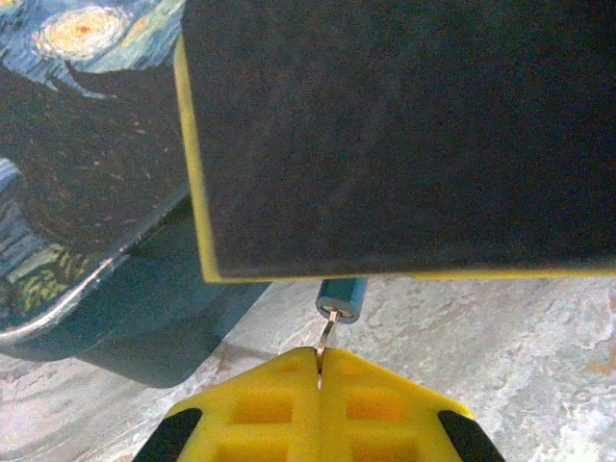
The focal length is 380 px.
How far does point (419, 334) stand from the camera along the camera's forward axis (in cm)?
13.1

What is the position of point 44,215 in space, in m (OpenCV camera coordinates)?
(-0.051, -0.003, 0.071)

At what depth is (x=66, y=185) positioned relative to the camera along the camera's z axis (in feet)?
0.246

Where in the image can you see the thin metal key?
(324,336)

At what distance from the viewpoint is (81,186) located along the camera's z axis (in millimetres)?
75

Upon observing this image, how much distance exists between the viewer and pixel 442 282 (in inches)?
5.51

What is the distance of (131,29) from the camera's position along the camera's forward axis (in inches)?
3.85

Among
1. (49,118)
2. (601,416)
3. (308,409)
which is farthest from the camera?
(601,416)

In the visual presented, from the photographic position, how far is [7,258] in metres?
0.066

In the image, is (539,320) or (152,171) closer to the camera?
(152,171)

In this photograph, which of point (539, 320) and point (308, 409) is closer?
point (308, 409)

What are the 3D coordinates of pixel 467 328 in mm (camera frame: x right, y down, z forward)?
(54, 34, 131)

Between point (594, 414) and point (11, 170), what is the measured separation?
17.0cm

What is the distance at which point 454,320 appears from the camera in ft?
0.436

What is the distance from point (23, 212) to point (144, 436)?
0.081 m

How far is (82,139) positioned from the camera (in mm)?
82

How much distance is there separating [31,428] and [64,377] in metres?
0.016
